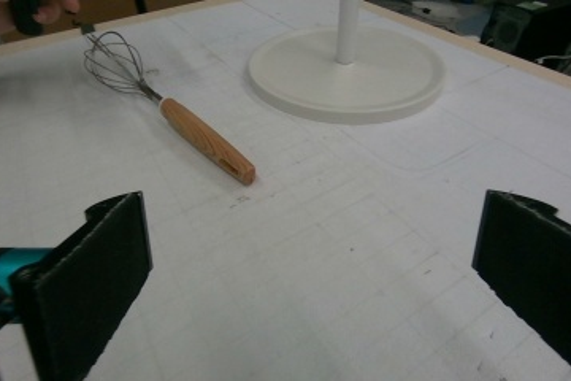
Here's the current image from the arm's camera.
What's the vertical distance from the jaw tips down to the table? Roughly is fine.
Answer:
0.09 m
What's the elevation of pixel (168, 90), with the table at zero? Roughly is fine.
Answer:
0.00 m
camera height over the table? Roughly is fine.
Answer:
0.18 m
